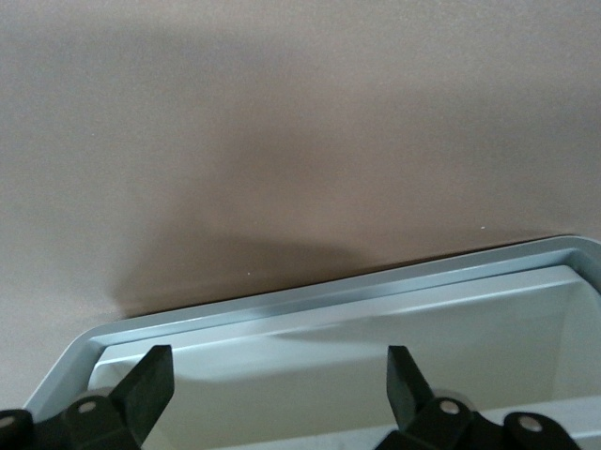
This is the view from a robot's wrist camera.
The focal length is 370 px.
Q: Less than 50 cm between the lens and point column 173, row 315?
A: yes
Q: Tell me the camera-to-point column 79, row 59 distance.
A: 14.9 cm
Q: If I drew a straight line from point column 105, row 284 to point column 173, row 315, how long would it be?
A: 4.5 cm
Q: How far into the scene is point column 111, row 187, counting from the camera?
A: 17.7 cm
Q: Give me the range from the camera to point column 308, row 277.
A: 20.1 cm
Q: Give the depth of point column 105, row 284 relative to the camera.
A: 20.9 cm
